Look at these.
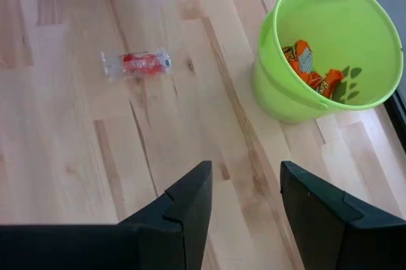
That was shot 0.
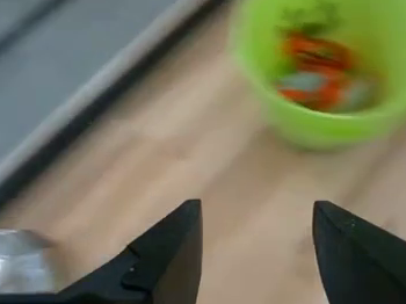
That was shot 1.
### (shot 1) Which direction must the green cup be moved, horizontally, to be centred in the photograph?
left

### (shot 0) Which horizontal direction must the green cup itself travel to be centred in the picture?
left

